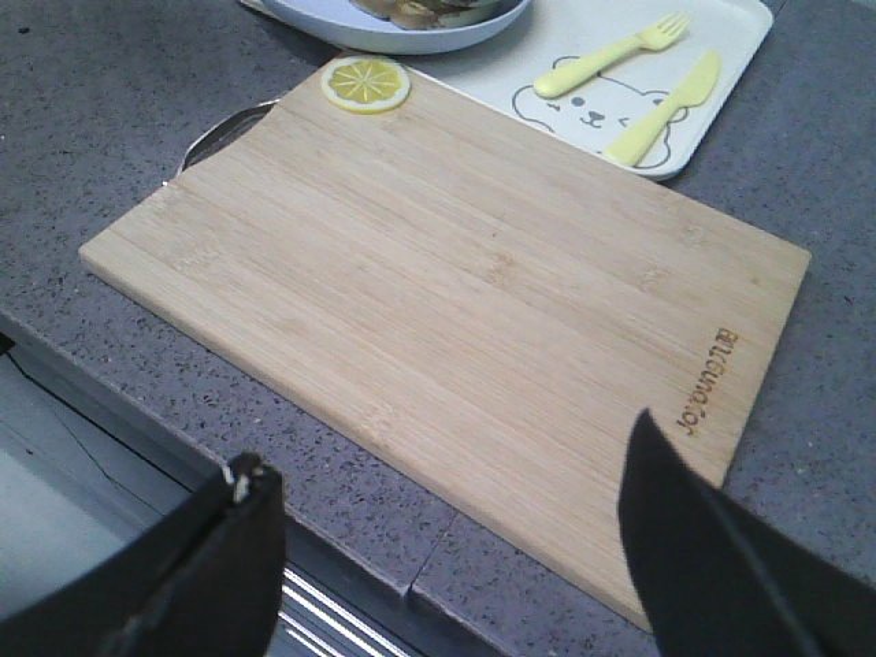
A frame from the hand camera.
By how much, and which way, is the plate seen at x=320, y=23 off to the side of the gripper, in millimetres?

Left 82 millimetres.

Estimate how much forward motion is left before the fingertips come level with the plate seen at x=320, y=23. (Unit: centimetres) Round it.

40 centimetres.

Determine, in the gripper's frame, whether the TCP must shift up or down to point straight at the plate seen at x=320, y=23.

Up.

